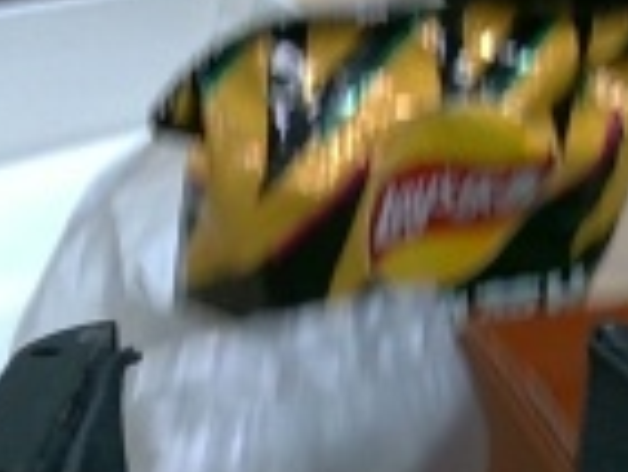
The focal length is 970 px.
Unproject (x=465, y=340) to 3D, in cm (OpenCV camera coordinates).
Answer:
(2.7, 1.9, 17.3)

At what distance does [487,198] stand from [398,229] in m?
0.027

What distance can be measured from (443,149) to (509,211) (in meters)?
0.034

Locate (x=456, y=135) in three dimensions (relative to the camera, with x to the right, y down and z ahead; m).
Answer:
(0.035, -0.024, 0.245)

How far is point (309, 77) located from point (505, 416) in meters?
0.104

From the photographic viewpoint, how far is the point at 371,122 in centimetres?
23.5

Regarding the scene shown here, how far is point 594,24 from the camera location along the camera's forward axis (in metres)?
0.272

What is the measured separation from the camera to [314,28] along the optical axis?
0.801 feet

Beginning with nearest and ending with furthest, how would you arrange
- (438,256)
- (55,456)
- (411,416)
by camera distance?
(55,456) < (411,416) < (438,256)

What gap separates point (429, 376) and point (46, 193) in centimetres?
35.5

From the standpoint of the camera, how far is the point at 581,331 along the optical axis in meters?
0.179

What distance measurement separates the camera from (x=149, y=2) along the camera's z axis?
515mm

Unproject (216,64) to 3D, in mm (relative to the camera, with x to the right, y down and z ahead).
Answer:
(-23, -40, 231)

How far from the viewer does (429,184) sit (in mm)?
248

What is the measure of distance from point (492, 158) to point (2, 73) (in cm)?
30.5

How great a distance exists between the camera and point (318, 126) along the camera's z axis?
0.760 ft

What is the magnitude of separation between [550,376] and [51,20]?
0.379m

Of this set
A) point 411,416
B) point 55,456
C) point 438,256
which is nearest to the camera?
point 55,456

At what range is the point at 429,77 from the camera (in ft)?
0.799

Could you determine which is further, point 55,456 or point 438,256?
point 438,256

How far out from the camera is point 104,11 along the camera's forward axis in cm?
49.8
